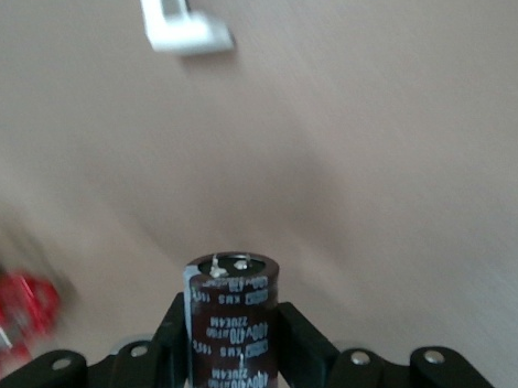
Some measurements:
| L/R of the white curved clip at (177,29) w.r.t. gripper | Left |
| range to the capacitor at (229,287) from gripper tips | 2 inches |
